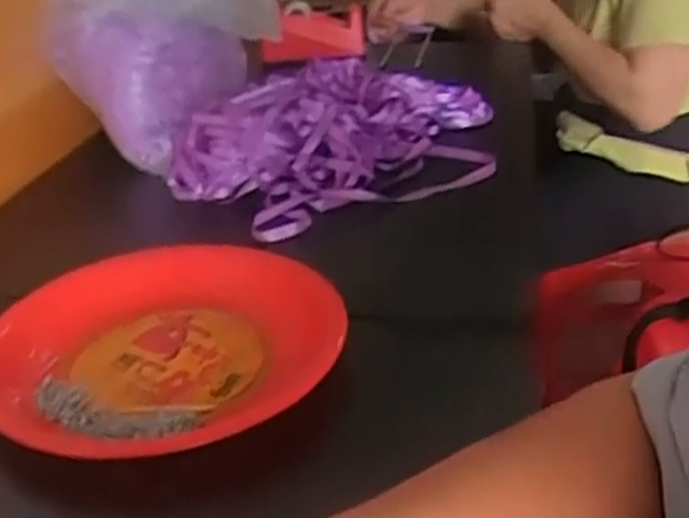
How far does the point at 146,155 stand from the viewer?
0.858m

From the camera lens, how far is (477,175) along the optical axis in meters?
0.819

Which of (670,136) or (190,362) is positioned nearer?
(190,362)

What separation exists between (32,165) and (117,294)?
470 mm

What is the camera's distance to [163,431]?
469 mm

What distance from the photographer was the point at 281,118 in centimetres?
79.0

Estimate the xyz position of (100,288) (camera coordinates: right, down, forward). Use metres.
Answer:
(-0.180, 0.022, 0.623)

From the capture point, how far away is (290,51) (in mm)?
1209

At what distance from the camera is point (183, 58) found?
92.7 centimetres

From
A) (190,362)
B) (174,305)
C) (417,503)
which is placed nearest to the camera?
(417,503)

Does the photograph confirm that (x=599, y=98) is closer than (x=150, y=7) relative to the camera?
No

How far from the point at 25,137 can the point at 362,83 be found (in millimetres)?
404

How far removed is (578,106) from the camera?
1324 millimetres

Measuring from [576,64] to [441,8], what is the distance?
250 mm

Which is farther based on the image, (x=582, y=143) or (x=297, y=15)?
(x=582, y=143)

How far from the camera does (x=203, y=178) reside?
0.777 m

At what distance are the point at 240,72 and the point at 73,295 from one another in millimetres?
427

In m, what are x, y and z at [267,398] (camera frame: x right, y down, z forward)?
(-0.046, 0.083, 0.504)

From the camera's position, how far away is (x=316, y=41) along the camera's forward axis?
1181mm

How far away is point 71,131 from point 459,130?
439 millimetres

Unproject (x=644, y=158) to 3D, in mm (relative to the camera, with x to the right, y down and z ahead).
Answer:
(454, -152, 1284)

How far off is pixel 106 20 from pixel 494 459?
0.630 meters

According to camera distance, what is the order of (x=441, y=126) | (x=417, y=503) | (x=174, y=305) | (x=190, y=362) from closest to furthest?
(x=417, y=503) < (x=190, y=362) < (x=174, y=305) < (x=441, y=126)
